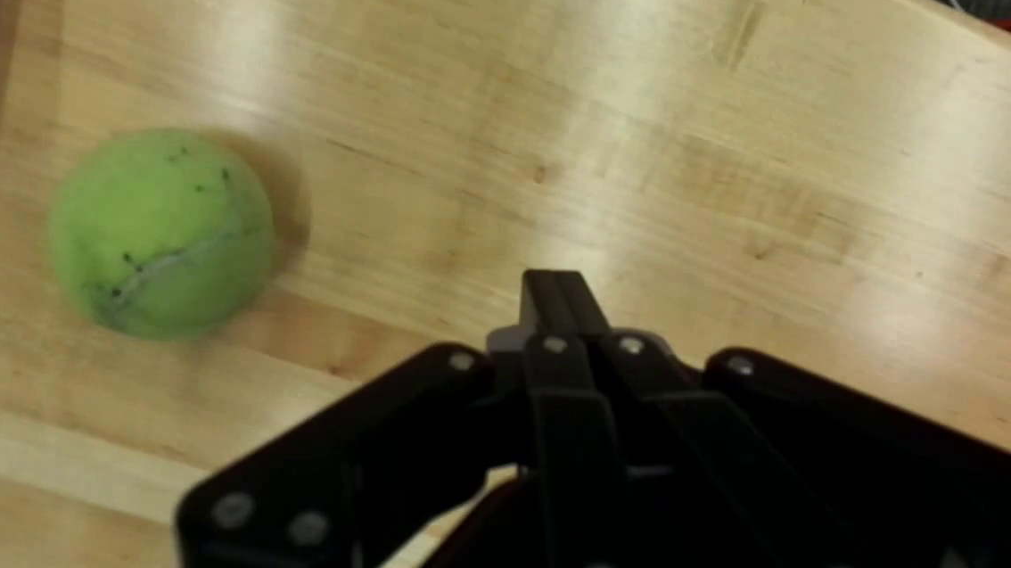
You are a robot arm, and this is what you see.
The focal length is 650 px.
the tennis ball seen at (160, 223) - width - 7 cm.
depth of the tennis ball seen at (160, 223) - 19 cm.
